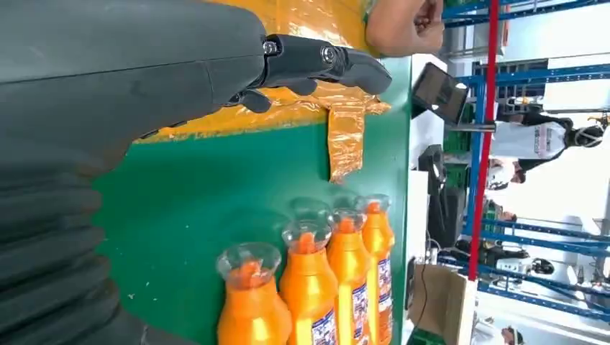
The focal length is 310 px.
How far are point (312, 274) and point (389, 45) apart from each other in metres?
0.407

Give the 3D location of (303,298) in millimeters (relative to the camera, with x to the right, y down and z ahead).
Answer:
(-9, 154, 378)

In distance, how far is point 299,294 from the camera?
1.243ft

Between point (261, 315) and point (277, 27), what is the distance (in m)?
0.316

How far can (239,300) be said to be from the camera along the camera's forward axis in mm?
298

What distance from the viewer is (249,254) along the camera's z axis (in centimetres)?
31.3

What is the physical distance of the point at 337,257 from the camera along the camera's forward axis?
1.532 feet

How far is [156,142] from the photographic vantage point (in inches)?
9.81

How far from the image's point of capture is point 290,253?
0.389 meters

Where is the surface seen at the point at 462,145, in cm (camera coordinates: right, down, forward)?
(105.1, -19.6, 211.2)

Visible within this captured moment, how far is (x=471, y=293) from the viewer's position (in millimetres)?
813

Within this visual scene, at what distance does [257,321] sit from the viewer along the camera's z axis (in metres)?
0.302

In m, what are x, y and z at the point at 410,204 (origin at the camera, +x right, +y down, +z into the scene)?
(0.281, 0.086, 0.866)

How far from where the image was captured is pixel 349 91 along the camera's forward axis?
51.5 cm
